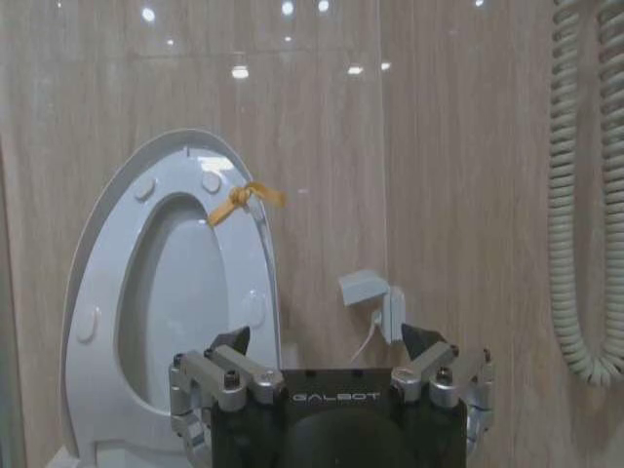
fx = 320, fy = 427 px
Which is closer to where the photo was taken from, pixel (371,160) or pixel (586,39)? pixel (586,39)
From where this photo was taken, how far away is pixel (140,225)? 60.1 centimeters
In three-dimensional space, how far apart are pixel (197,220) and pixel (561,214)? 58.7 centimeters
